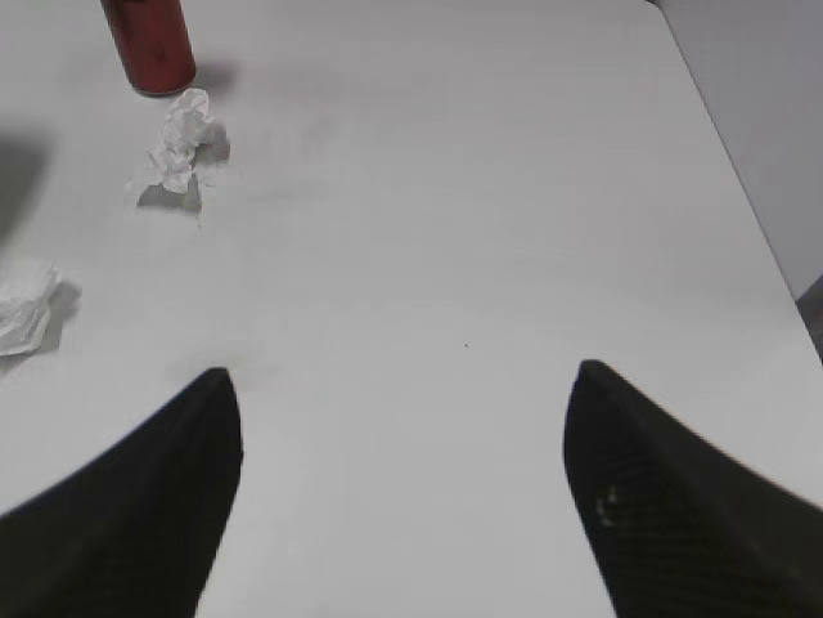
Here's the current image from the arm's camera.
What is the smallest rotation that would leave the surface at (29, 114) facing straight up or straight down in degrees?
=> 0°
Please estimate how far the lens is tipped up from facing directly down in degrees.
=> 35°
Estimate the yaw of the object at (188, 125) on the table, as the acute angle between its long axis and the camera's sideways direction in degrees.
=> 83°
